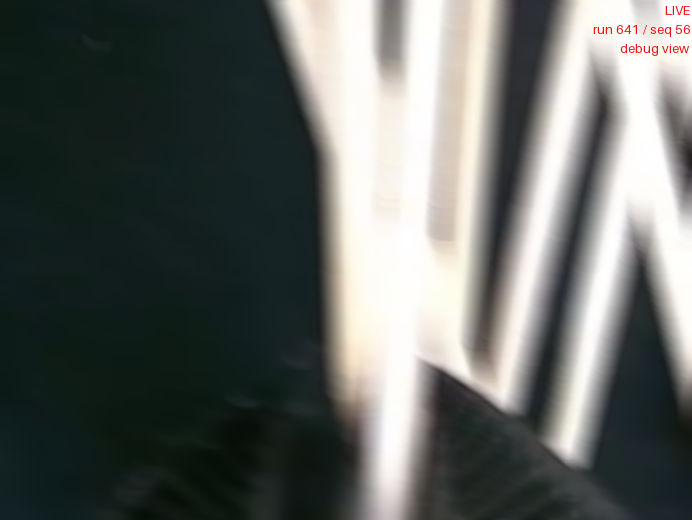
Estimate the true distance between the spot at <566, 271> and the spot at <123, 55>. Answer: about 6.9 centimeters
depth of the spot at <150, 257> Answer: about 14.1 centimeters
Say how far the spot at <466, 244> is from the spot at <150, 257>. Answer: about 4.6 centimeters
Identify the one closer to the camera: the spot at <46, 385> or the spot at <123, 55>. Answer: the spot at <123, 55>
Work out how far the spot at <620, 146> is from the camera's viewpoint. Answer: about 12.8 centimeters
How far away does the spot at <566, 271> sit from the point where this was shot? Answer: about 13.6 centimeters
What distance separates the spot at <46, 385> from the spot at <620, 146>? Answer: about 9.4 centimeters
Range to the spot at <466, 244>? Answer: about 13.4 centimeters
